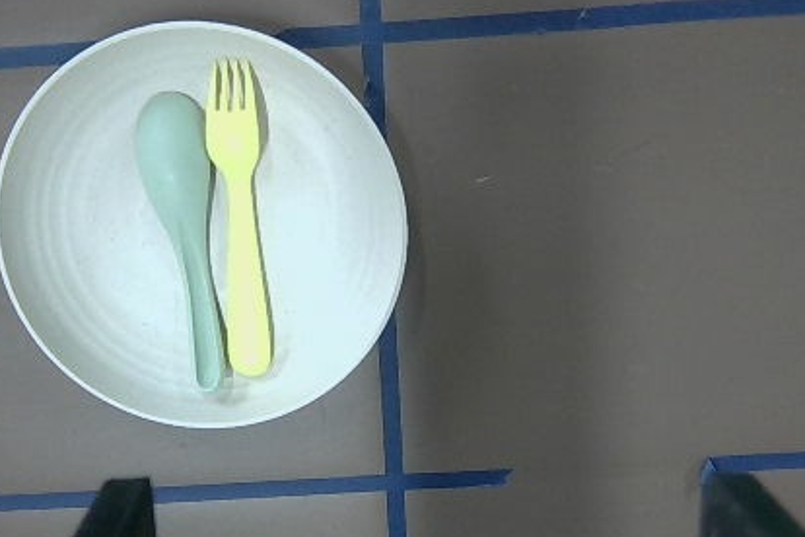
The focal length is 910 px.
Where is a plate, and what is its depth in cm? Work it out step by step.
Location: (86, 259)
Edges: (199, 22), (199, 427)
Apparent size = 427 − 22 = 405 px
Actual size ≈ 19.8 cm
Distance = focal length × actual size / apparent size = 910 × 19.8 / 405 = 44.5 cm
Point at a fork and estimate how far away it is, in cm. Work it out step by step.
Location: (234, 146)
Edges: (228, 61), (247, 374)
Apparent size = √((247 − 228)² + (374 − 61)²) = 314 px
Actual size ≈ 15.4 cm
Distance = focal length × actual size / apparent size = 910 × 15.4 / 314 = 44.6 cm
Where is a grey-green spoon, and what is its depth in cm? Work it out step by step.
Location: (174, 162)
Edges: (165, 94), (199, 384)
Apparent size = √((199 − 165)² + (384 − 94)²) = 292 px
Actual size ≈ 14.4 cm
Distance = focal length × actual size / apparent size = 910 × 14.4 / 292 = 44.9 cm
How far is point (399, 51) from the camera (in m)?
0.434
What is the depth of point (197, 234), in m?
0.447
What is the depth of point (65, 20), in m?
0.433
